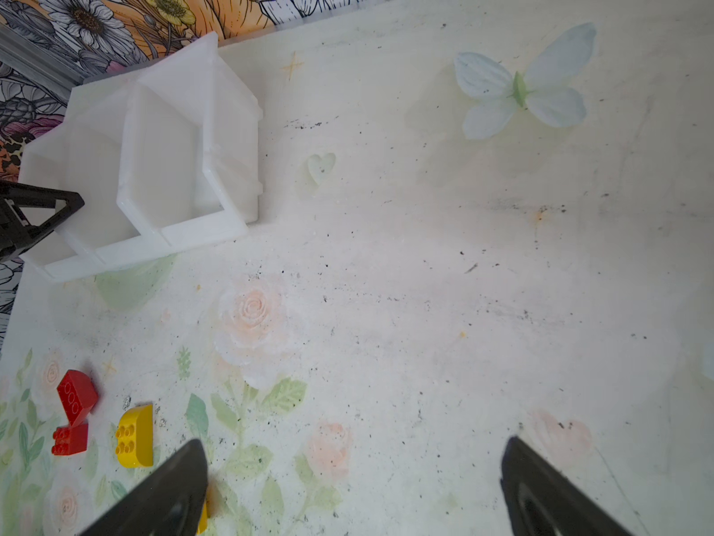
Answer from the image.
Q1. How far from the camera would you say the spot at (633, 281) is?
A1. 8.0 inches

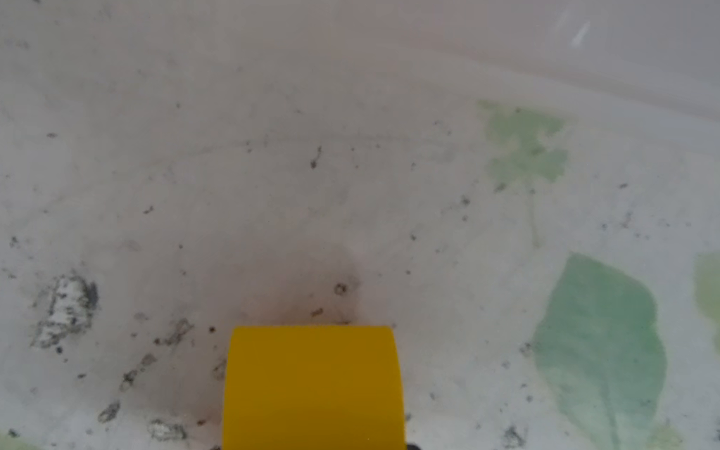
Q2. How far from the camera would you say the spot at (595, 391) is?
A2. 4.8 inches

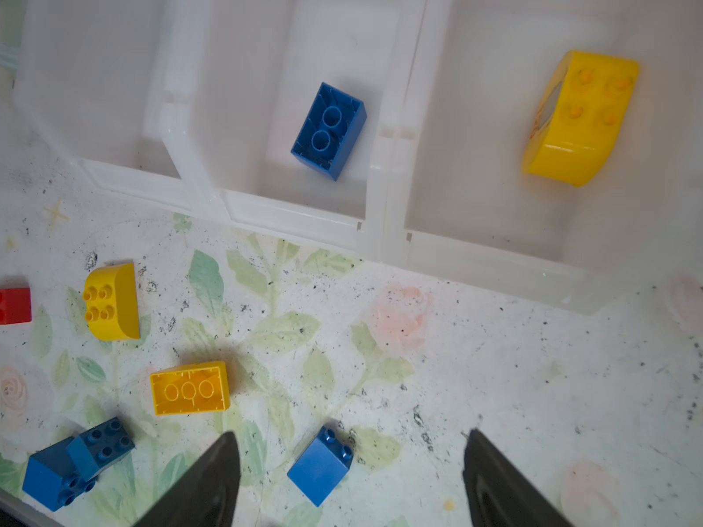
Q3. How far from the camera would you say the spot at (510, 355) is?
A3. 7.7 inches

